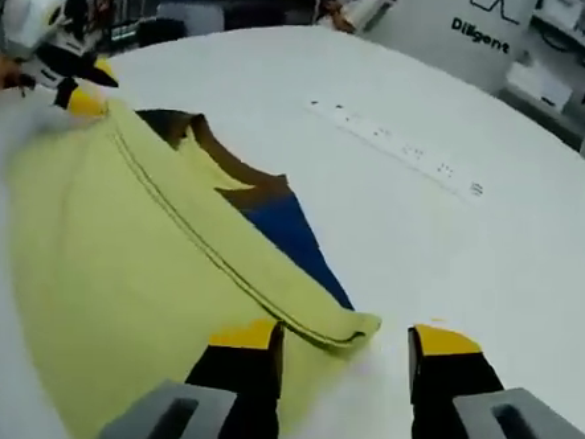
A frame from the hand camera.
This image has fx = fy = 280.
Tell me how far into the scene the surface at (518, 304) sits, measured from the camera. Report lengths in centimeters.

16.2 centimeters

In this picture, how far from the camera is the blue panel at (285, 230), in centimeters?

19.0 centimeters

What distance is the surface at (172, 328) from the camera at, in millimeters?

136 millimeters

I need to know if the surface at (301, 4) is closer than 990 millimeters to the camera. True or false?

False

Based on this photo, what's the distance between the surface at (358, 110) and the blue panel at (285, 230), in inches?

9.4 inches

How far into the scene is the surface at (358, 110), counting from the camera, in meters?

0.349 meters

